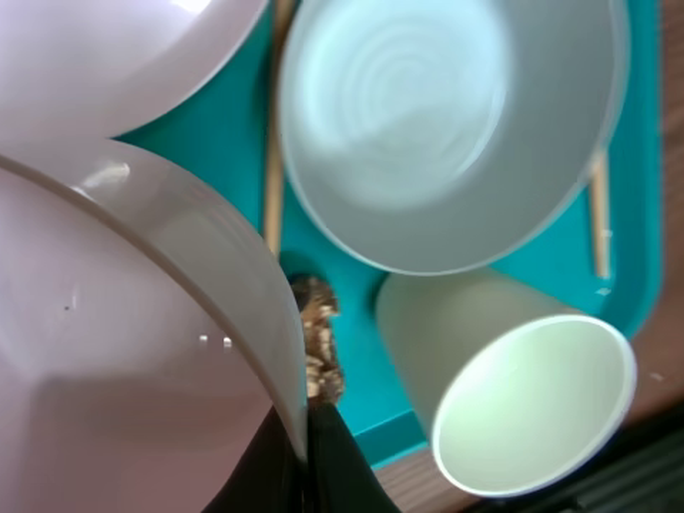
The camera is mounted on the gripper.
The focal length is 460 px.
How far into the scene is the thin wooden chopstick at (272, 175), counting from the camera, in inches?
Close to 7.4in.
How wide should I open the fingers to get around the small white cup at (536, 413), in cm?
Approximately 6.8cm.
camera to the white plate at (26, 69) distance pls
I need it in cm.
I'd say 15.5cm.
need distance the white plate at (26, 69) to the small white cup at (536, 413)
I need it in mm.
~217mm
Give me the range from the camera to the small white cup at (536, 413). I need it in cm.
Maybe 17.0cm.
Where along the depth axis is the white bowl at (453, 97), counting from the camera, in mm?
Close to 189mm.
